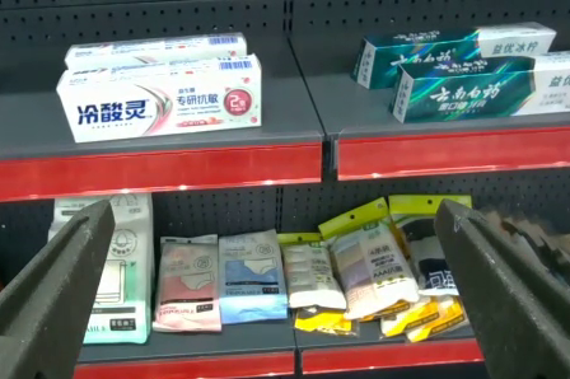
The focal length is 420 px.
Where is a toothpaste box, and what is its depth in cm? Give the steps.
Position in the image: (438, 46)
Opposite edges: (357, 63), (548, 47)
Apparent span = √((548 − 357)² + (63 − 47)²) = 192 px
True span ≈ 22.1 cm
Depth = focal length × true span ÷ apparent span = 420 × 22.1 ÷ 192 = 48.3 cm
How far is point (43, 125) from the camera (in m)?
0.438
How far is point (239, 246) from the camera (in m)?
0.820
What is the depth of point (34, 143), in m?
0.409
